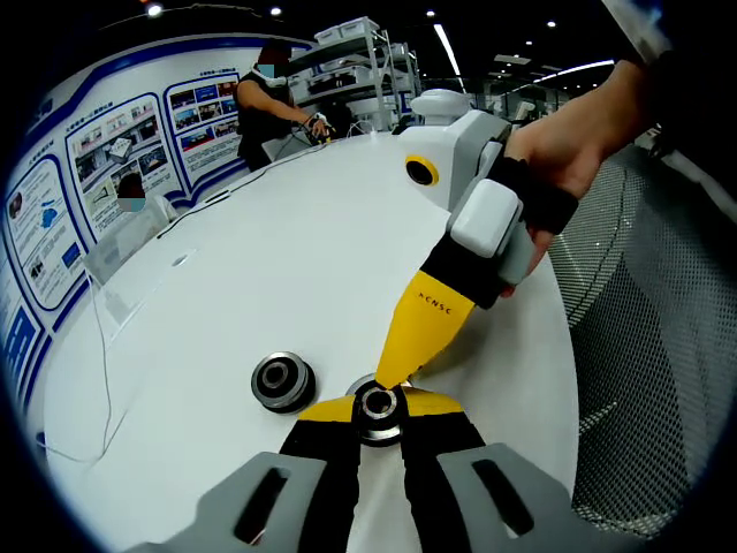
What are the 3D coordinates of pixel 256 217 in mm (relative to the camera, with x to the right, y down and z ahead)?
(-248, -135, 448)

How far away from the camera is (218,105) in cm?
155.2

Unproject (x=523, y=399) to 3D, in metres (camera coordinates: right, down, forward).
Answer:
(0.091, 0.072, 0.118)

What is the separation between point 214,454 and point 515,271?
22.4 cm

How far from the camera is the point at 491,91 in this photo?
13.298 feet

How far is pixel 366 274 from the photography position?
0.239 meters

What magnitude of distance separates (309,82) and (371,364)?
2839 millimetres

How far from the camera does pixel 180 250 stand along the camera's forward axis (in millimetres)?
425

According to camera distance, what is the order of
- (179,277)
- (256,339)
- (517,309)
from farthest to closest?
(179,277)
(256,339)
(517,309)

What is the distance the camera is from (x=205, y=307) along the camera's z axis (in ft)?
0.798

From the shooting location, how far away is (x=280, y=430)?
128 mm

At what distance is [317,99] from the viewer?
6.600ft

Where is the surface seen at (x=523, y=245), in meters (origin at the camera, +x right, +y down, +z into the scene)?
(0.074, -0.018, 0.106)

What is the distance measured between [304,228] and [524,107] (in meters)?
1.048

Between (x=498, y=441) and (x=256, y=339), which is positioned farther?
(x=256, y=339)

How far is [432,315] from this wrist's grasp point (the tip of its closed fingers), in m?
0.050

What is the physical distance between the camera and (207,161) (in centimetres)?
171.3

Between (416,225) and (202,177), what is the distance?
2390mm

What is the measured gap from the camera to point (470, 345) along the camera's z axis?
0.518ft

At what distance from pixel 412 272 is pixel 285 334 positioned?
130mm

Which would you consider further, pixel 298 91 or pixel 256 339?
pixel 298 91

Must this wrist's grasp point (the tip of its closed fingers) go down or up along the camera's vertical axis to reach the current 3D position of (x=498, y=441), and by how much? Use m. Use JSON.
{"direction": "down", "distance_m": 0.031}

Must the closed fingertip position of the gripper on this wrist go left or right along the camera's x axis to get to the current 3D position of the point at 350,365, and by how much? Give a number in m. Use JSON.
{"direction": "left", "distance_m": 0.021}

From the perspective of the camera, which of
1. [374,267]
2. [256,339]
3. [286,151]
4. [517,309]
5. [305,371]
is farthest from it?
[286,151]

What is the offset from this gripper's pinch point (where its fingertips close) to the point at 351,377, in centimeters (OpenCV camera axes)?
(-2.0, 0.6, 4.0)

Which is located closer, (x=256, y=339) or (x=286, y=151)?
(x=256, y=339)

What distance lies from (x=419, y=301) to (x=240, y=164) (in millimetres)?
2775
